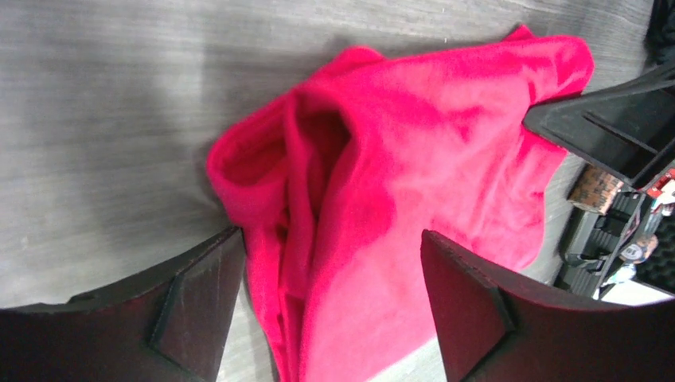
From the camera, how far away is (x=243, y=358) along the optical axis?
0.182m

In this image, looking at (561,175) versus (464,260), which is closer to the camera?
(464,260)

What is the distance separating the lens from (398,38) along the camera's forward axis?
0.160 metres

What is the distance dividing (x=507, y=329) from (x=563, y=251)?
1.597 feet

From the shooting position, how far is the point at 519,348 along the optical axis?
0.070 meters

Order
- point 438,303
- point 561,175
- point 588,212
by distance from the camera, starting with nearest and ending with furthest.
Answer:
1. point 438,303
2. point 561,175
3. point 588,212

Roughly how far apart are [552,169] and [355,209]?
208 millimetres

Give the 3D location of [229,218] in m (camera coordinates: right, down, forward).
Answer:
(-0.044, 0.010, 0.142)

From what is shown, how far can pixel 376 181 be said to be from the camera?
0.145 meters

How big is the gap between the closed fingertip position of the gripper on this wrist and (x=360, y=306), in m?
0.046

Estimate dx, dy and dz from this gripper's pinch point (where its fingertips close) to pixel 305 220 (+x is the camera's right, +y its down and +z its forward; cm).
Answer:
(-1.0, -0.7, -1.4)

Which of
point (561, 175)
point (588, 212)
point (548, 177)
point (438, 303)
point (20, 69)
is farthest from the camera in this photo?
point (588, 212)

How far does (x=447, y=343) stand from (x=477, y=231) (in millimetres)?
134

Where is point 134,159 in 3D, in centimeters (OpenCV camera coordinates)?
(-6.7, -1.1, 11.3)

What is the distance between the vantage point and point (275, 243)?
143mm

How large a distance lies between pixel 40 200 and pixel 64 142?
19mm

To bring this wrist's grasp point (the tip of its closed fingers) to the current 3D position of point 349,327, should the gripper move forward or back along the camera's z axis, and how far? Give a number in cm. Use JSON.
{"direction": "forward", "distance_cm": 2.2}

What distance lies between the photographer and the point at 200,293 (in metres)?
0.103

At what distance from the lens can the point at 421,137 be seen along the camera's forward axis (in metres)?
0.157

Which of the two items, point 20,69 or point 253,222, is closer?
point 20,69

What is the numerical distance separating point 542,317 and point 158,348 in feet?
0.267

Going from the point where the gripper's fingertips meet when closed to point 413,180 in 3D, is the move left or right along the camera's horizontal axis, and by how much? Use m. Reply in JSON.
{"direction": "right", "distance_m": 0.039}

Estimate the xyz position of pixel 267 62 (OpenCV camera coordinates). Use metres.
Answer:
(-0.026, -0.049, 0.127)

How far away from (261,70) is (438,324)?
113 millimetres

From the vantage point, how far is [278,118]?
0.418 feet

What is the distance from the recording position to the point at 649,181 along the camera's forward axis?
21.1 centimetres

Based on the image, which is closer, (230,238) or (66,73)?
(66,73)
